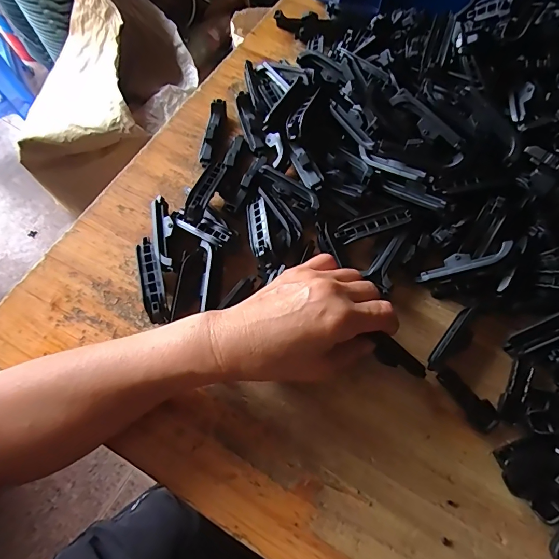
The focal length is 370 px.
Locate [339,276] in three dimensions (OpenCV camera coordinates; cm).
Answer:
(4.2, -0.2, 25.7)

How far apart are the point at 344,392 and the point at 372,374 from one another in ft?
0.084

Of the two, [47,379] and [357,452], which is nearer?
[47,379]

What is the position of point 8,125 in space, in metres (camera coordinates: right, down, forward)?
(-0.958, -0.545, 1.323)

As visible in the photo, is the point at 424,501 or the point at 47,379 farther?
the point at 424,501

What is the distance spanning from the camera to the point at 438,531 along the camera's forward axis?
252mm

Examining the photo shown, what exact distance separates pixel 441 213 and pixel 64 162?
958 mm

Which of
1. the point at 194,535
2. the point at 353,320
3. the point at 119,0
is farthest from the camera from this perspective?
the point at 119,0

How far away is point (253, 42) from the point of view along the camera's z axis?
441mm

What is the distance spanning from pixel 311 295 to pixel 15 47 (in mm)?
1833

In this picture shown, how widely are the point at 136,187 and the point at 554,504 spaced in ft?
1.359

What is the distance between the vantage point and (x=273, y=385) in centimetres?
28.7

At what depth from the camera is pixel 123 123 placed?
76.4cm

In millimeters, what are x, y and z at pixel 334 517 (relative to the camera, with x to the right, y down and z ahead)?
(37, 161, 253)

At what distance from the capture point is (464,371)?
29.0 cm

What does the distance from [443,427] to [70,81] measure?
3.714 feet

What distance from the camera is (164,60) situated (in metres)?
0.925

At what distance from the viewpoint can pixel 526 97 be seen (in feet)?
0.955

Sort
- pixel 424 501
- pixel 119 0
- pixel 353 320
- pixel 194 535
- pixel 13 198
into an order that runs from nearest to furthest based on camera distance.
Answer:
pixel 353 320, pixel 424 501, pixel 194 535, pixel 119 0, pixel 13 198

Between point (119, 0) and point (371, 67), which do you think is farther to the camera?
point (119, 0)

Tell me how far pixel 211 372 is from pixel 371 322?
0.104 metres

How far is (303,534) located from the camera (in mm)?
249

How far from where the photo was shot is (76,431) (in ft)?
0.774
